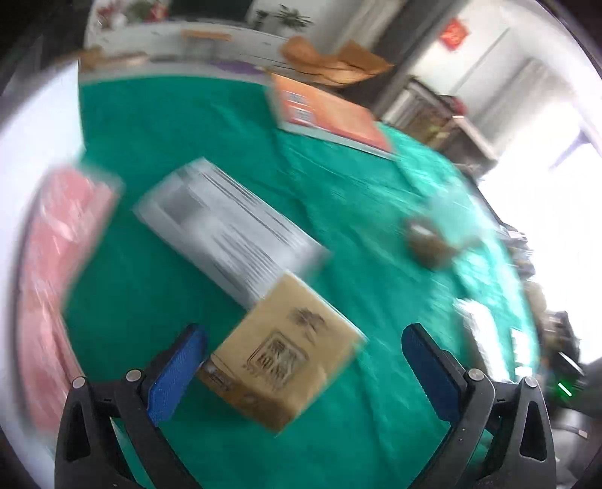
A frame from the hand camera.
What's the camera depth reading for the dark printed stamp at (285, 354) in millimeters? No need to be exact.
Roughly 96 millimetres from the viewpoint.

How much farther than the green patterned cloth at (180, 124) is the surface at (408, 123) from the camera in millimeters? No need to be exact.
My estimate is 1747 millimetres.

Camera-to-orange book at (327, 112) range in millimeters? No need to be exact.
Somewhere near 306 millimetres.

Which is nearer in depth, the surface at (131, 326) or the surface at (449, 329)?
It looks like the surface at (131, 326) is nearer.

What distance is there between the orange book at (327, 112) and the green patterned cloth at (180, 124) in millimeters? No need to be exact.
Just about 217 millimetres.

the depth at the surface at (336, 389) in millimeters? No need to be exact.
Close to 142 millimetres.

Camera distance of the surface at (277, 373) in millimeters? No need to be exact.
I'd say 92 millimetres.

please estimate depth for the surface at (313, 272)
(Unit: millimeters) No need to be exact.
Approximately 181 millimetres.

